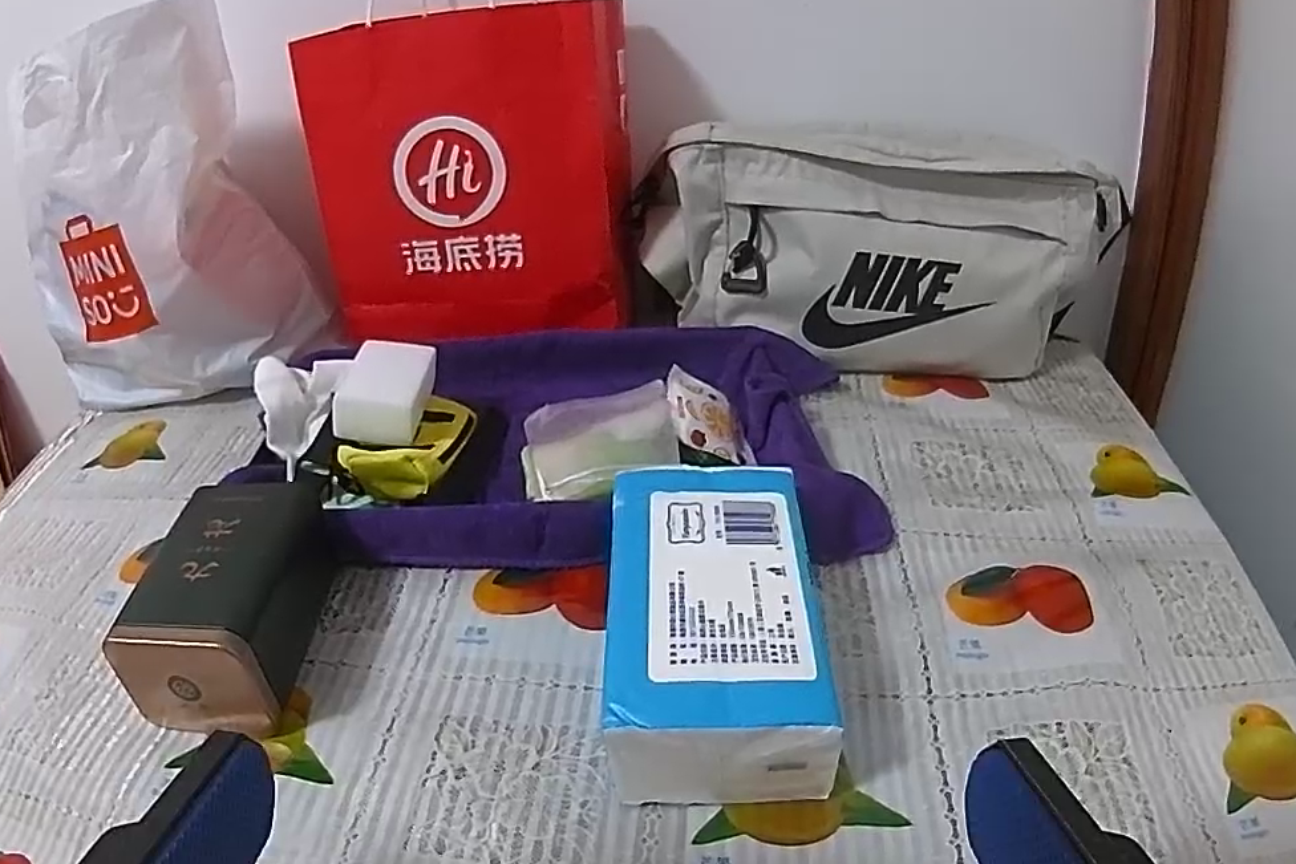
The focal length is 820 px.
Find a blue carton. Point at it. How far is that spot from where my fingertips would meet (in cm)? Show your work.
Where the fingertips would meet: pixel (628, 730), depth ≈ 12.9 cm
Blue carton: pixel (719, 672), depth ≈ 30.2 cm
Ahead = object depth - fingertip depth = 30.2 - 12.9 = 17.3 cm
Right of the fingertips ≈ 3.6 cm
Down from the fingertips ≈ 2.6 cm
Total distance = √(ahead² + right² + down²) = √(17.3² + 3.6² + 2.6²) = 17.9 cm
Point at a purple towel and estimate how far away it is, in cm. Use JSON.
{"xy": [511, 373], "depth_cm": 59.4}
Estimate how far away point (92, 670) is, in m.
0.386
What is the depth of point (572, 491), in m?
0.440
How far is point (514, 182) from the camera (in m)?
0.551
